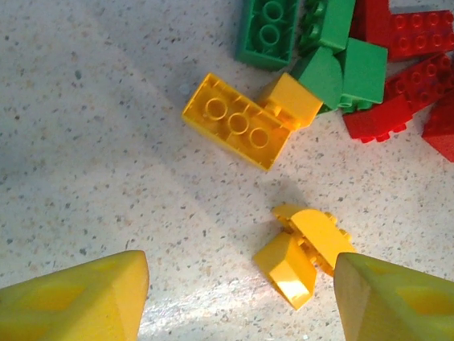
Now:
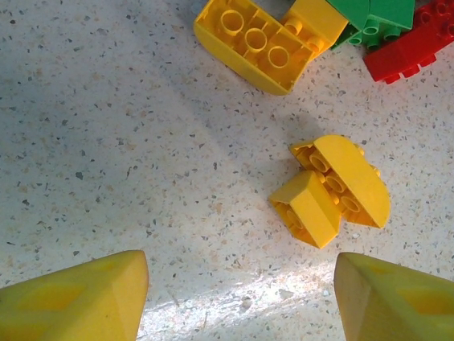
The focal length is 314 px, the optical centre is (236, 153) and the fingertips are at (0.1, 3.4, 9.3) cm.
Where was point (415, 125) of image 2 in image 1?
[388, 178]
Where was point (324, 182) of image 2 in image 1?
[301, 244]
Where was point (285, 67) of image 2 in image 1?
[265, 146]
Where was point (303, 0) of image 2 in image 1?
[280, 87]
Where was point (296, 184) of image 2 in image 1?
[276, 246]
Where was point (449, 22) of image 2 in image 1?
[423, 90]
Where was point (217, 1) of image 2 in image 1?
[202, 90]
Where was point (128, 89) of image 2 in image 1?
[123, 170]
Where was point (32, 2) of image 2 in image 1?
[34, 97]
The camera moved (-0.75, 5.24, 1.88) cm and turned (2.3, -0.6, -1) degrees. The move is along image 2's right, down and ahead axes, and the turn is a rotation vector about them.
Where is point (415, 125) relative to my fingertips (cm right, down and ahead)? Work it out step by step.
Match in image 1: (388, 178)
Lens distortion: small
Corrected for the turn = (388, 178) rotated by (-2.3, 0.6, 1) degrees = (392, 194)
Shift in y = 194 - 125 = 69 px
Pixels from centre = 194 - 153 = 41 px
Depth = (focal length × move down - pixels from centre × move ahead) / shift = (314 × 5.24 - 41 × 1.88) / 69 = (1645.36 - 77.08) / 69 = 1568.28 / 69 = 22.7 cm
Right of the camera = (x - centre x) × depth / focal length = (415 - 236) × 22.7 / 314 = 12.9 cm
Down from the camera = (y - centre y) × depth / focal length = (125 - 153) × 22.7 / 314 = -2.0 cm
Offset = (right, down, depth) - fingertips = (12.9, -2.0, 22.7) - (0.1, 3.4, 9.3) = (12.8, -5.4, 13.4) cm
Is that point where the fingertips would close? no
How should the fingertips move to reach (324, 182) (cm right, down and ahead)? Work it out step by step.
Match in image 1: (301, 244)
Lens distortion: small
Corrected for the turn = (301, 244) rotated by (-2.3, 0.6, 1) degrees = (304, 259)
Shift in y = 259 - 182 = 77 px
Pixels from centre = 259 - 153 = 106 px
Depth = (focal length × move down - pixels from centre × move ahead) / shift = (314 × 5.24 - 106 × 1.88) / 77 = (1645.36 - 199.28) / 77 = 1446.08 / 77 = 18.8 cm
Right of the camera = (x - centre x) × depth / focal length = (324 - 236) × 18.8 / 314 = 5.3 cm
Down from the camera = (y - centre y) × depth / focal length = (182 - 153) × 18.8 / 314 = 1.7 cm
Offset = (right, down, depth) - fingertips = (5.3, 1.7, 18.8) - (0.1, 3.4, 9.3) = (5.2, -1.7, 9.5) cm
Is that point where the fingertips would close? no
